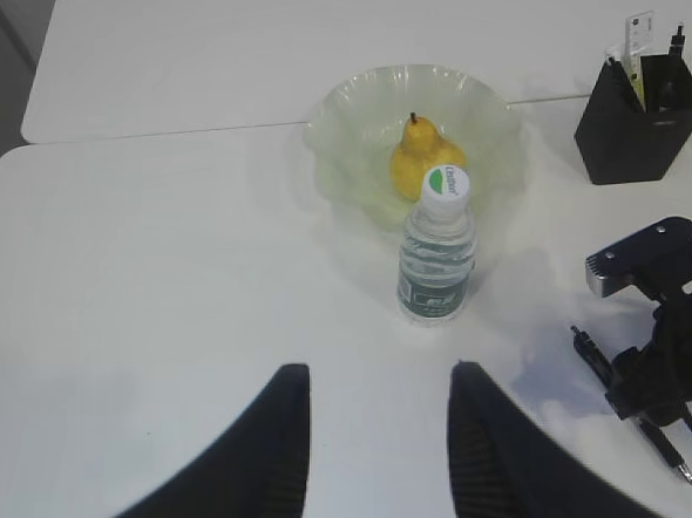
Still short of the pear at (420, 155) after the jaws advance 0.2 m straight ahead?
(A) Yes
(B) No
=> (A)
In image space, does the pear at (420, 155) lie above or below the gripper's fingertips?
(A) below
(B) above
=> (B)
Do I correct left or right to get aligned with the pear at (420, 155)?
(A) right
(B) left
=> (A)
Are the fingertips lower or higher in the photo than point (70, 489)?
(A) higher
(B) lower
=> (A)
